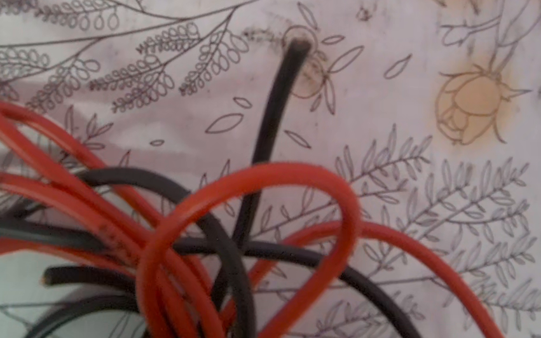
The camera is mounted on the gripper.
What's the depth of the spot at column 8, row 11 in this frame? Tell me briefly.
The estimated depth of the spot at column 8, row 11 from the camera is 8.1 cm.
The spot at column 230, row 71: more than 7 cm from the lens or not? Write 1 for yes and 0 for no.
1
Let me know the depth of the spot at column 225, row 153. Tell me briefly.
Along the camera's viewing axis, the spot at column 225, row 153 is 10.0 cm out.
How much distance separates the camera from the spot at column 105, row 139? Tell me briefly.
Along the camera's viewing axis, the spot at column 105, row 139 is 9.1 cm out.
